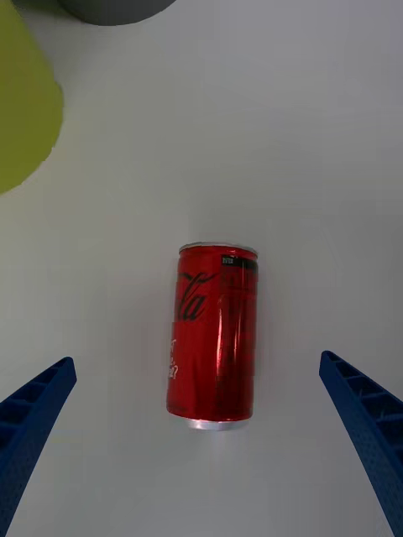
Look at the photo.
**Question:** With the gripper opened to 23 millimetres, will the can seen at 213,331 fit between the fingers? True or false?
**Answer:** false

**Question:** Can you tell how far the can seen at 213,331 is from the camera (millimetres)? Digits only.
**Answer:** 188

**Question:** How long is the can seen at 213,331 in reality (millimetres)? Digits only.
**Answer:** 99

